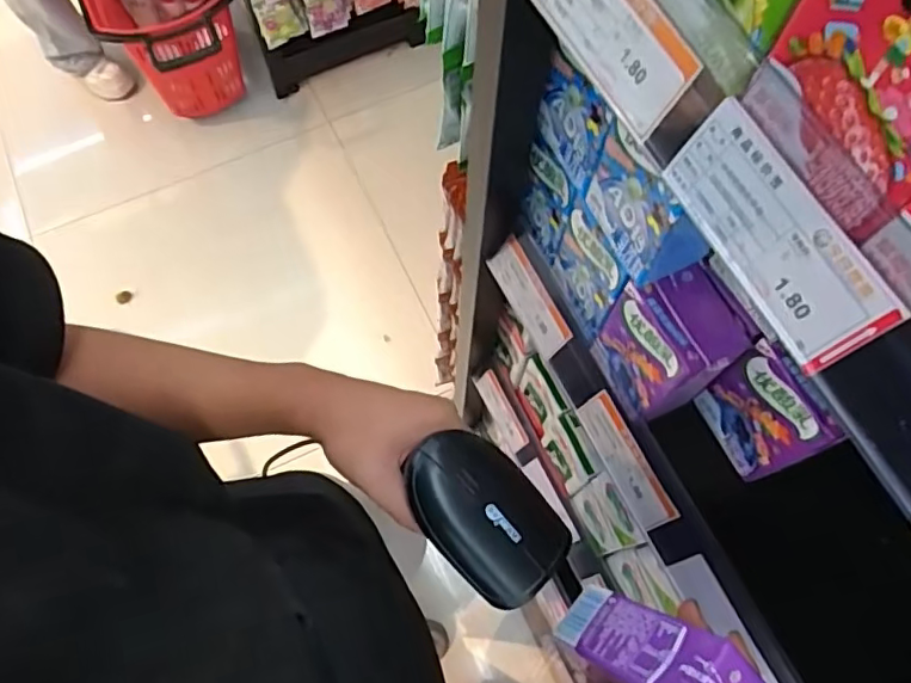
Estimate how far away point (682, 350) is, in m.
0.392
